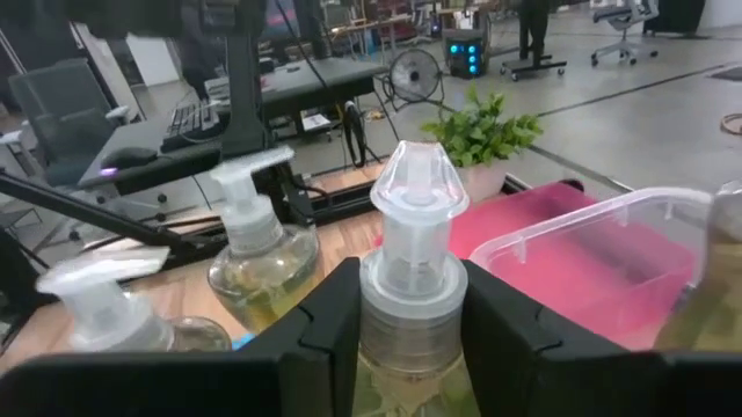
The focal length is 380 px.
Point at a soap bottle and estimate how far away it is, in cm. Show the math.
Position in the image: (413, 382)
Endpoints: (361, 279), (466, 279)
Size in the image = 466 − 361 = 105 px
Physical size ≈ 2.5 cm
Distance = focal length × physical size / size in the image = 380 × 2.5 / 105 = 9.0 cm
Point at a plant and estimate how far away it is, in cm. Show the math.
Position in the image: (480, 139)
Endpoints: (465, 106), (508, 158)
Size in the image = √((508 − 465)² + (158 − 106)²) = 67 px
Physical size ≈ 9.7 cm
Distance = focal length × physical size / size in the image = 380 × 9.7 / 67 = 55.0 cm
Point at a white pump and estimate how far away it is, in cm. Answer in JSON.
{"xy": [248, 214], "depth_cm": 19.0}
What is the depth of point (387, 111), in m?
3.992
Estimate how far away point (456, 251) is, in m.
0.464
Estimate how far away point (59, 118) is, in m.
2.424
